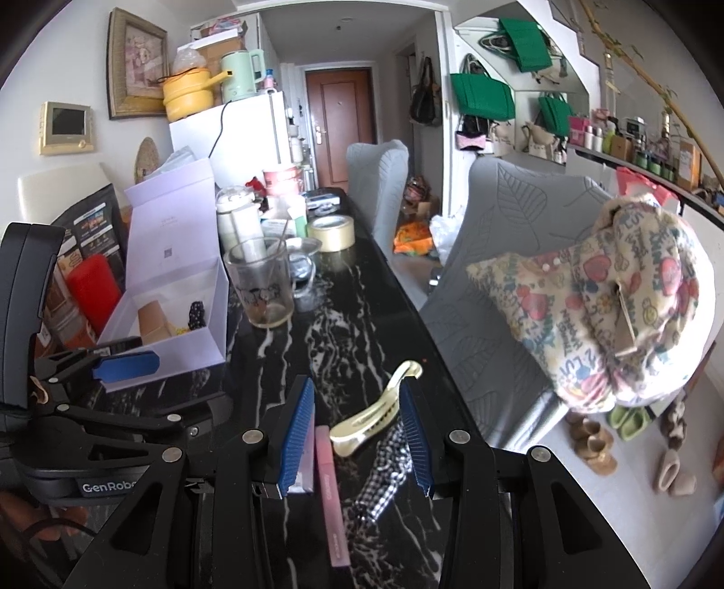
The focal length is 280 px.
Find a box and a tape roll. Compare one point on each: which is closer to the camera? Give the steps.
Box: at (174, 267), depth ≈ 44.8 cm
Tape roll: at (335, 229), depth ≈ 55.1 cm
Compare the depths: 44.8 < 55.1
Closer to the camera: box
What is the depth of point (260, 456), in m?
0.073
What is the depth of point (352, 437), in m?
0.217
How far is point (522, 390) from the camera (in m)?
0.337
